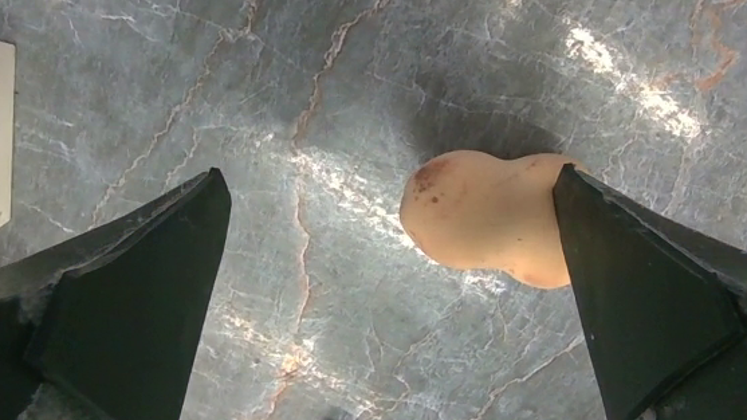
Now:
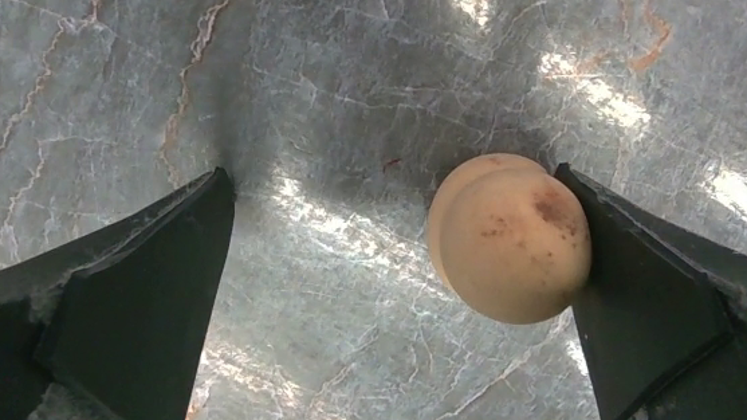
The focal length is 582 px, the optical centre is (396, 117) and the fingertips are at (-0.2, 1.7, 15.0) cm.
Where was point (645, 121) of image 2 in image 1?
[707, 133]
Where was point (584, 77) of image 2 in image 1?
[655, 93]
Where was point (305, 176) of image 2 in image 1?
[410, 166]
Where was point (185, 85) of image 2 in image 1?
[317, 87]
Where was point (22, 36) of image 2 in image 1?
[189, 43]
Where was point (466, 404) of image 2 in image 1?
[533, 372]
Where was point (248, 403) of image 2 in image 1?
[346, 357]
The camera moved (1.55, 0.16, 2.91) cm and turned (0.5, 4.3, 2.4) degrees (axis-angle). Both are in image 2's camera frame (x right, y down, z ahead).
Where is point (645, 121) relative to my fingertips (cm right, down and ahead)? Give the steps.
In image 1: (707, 133)
Lens distortion: small
Without the rotation = (707, 133) rotated by (-0.5, -4.3, -2.4) degrees = (653, 126)
Disparity in x = 653 - 645 = 8 px, too small to triangulate
Depth by eye ~ 15.1 cm
Right of the camera = (x - centre x) * depth / focal length = (645 - 396) * 15.1 / 582 = 6.5 cm
Down from the camera = (y - centre y) * depth / focal length = (121 - 117) * 15.1 / 582 = 0.1 cm
From the fingertips = (right, down, depth) - fingertips = (6.5, 0.1, 15.1) - (-0.2, 1.7, 15.0) = (6.7, -1.6, 0.1) cm
If I closed now, would that point be between the fingertips? no
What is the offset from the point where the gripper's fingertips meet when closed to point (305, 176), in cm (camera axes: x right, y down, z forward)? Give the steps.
In image 1: (410, 166)
Lens distortion: small
Without the rotation = (410, 166) rotated by (-0.5, -4.3, -2.4) degrees = (368, 171)
Disparity in x = 368 - 305 = 63 px
Pixels from centre = 368 - 396 = -28 px
Depth = (focal length * move right - pixels from centre * move ahead) / disparity = (582 * 1.55 - (-28) * 2.91) / 63 = (902.1 - (-81.48)) / 63 = 983.58 / 63 = 15.6 cm
Right of the camera = (x - centre x) * depth / focal length = (305 - 396) * 15.6 / 582 = -2.4 cm
Down from the camera = (y - centre y) * depth / focal length = (176 - 117) * 15.6 / 582 = 1.6 cm
From the fingertips = (right, down, depth) - fingertips = (-2.4, 1.6, 15.6) - (-0.2, 1.7, 15.0) = (-2.2, -0.1, 0.6) cm
If I closed now, would that point be between the fingertips? maybe
